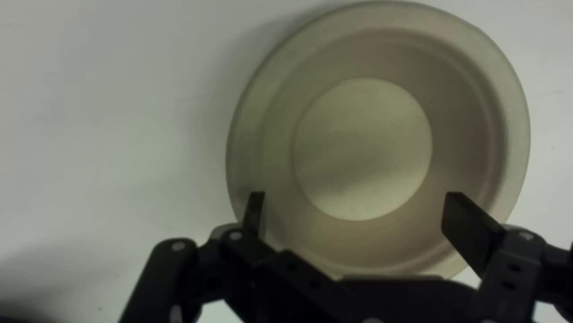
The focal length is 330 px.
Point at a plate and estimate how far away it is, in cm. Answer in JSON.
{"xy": [365, 143], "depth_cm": 20.4}
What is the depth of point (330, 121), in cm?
19.9
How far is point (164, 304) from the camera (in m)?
0.09
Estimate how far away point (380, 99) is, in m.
0.20
